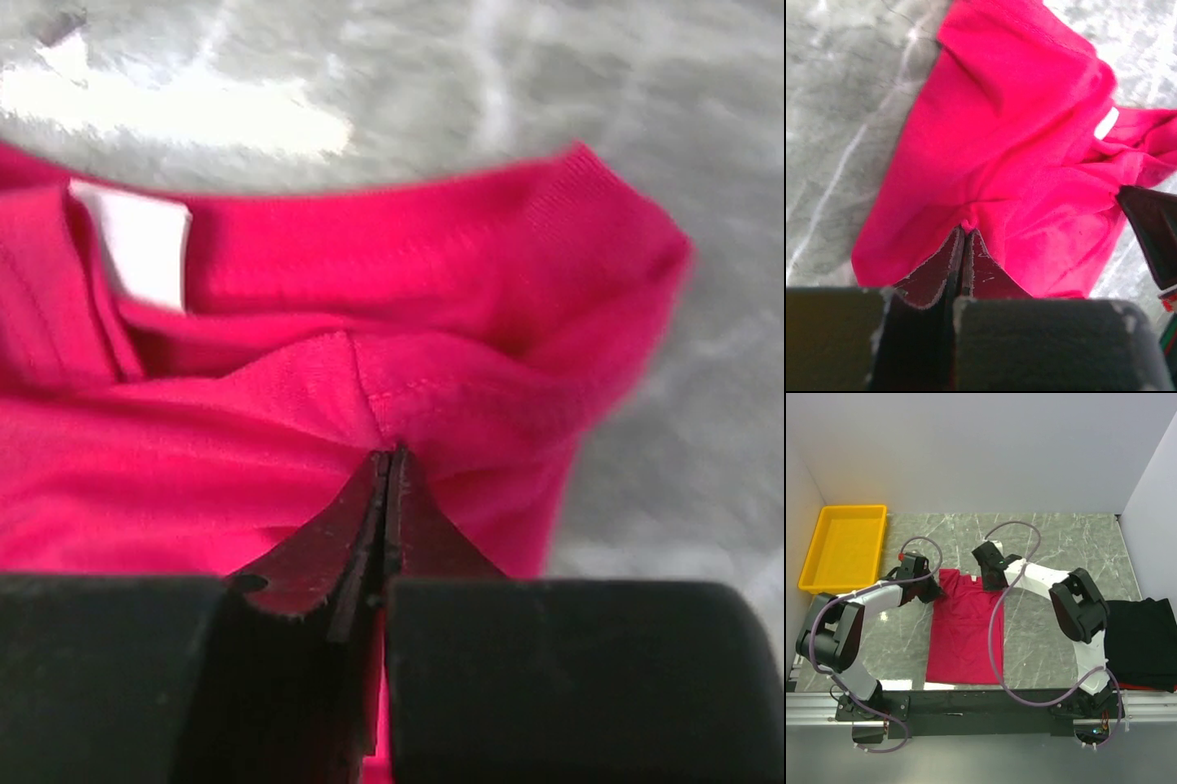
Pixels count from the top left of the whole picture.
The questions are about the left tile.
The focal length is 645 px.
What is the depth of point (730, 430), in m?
0.159
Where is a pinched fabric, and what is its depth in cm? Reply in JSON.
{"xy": [418, 360], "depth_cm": 13.8}
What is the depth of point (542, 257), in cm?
13.6
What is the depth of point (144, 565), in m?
0.158
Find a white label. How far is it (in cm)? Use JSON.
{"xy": [142, 245], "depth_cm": 13.3}
